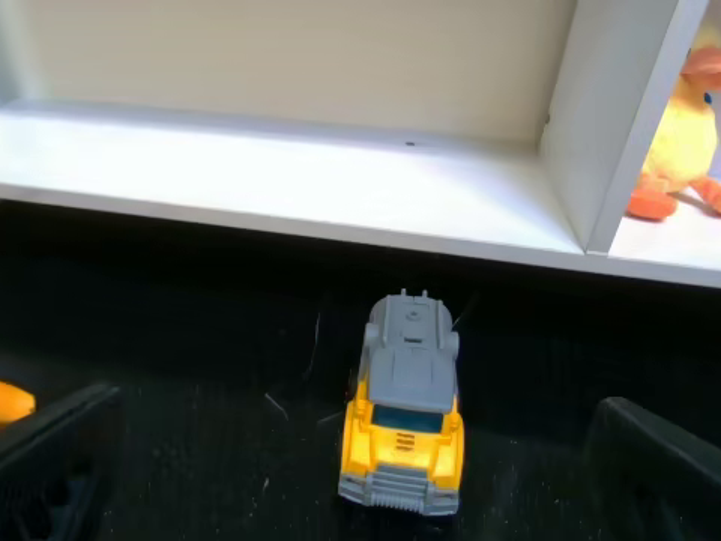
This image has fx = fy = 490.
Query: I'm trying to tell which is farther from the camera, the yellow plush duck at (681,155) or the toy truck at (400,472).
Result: yellow plush duck
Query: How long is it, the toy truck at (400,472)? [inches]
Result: 4.2
